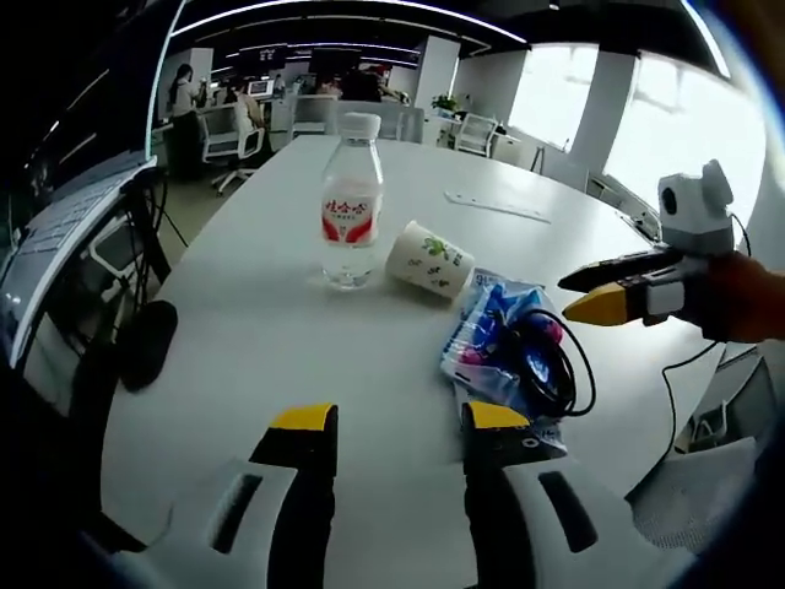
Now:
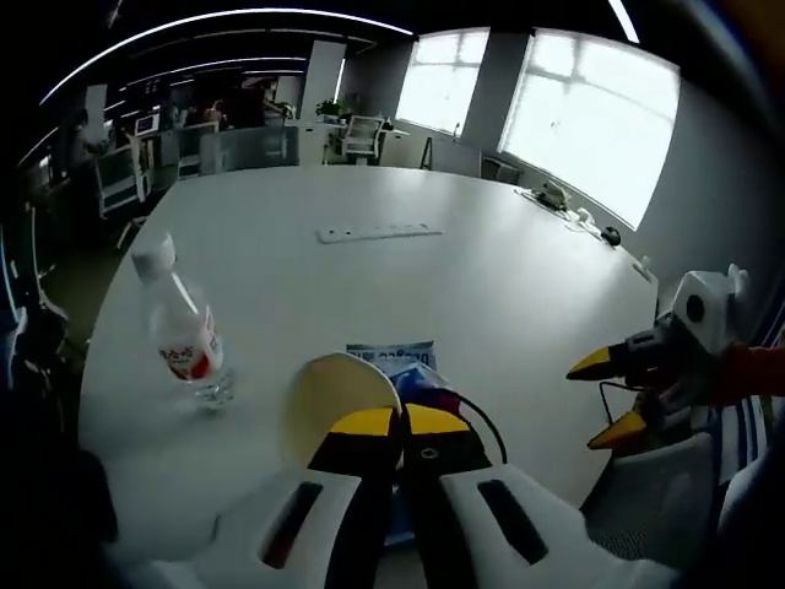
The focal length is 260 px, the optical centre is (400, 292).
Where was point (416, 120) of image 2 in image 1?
[527, 130]
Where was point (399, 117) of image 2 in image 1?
[511, 124]
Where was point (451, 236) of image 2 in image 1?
[559, 227]
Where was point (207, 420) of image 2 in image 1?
[334, 299]
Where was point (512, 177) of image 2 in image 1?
[614, 201]
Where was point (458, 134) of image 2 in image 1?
[567, 149]
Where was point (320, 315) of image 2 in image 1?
hidden
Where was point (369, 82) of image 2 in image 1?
[483, 85]
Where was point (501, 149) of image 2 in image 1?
[606, 171]
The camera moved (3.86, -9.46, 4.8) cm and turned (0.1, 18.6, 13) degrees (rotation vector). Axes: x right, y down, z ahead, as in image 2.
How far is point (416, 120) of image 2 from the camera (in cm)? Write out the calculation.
Match in image 1: (527, 130)
Lens distortion: too large to triangulate
Estimated depth ~ 342.8 cm
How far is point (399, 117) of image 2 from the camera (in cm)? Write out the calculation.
Match in image 1: (511, 124)
Lens distortion: too large to triangulate
Estimated depth ~ 371.5 cm
